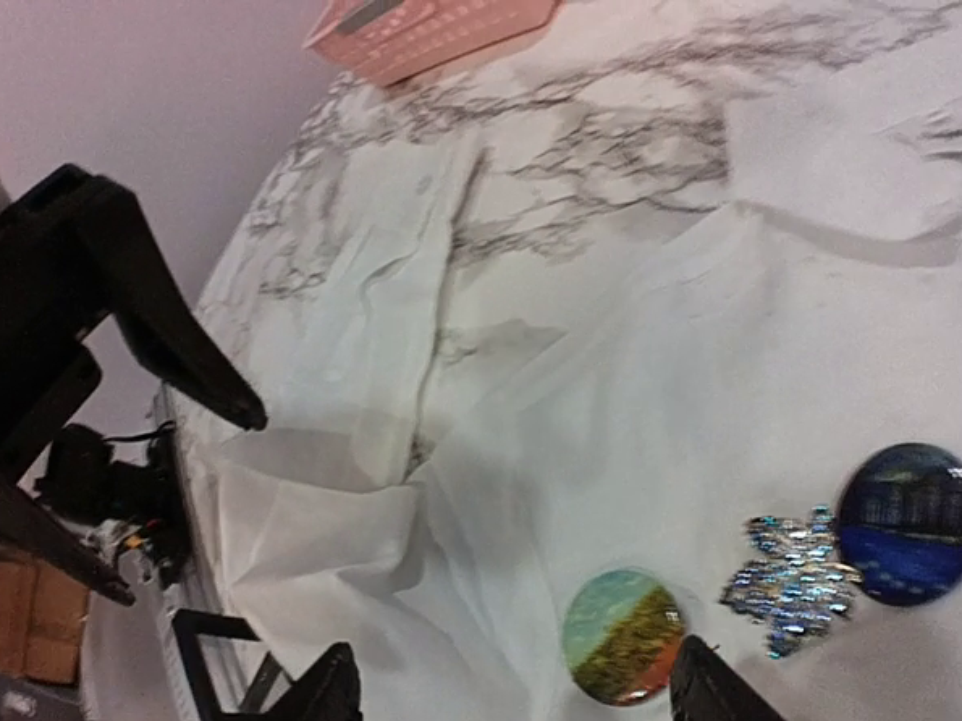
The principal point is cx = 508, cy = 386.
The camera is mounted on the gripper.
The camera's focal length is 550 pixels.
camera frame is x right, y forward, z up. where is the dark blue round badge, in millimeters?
106, 116, -34

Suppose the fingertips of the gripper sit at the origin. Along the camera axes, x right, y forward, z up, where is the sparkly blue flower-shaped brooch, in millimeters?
79, 40, -4

